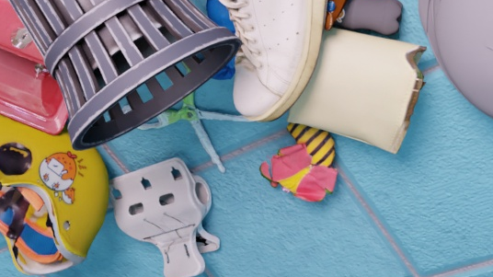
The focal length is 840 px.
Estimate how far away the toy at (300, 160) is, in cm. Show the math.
Opposite edges: (299, 124), (299, 198)
True span ≈ 8.1 cm
Span in pixels = 198 − 124 = 74 px
Distance from the camera = focal length × true span / span in pixels = 840 × 8.1 / 74 = 91.9 cm
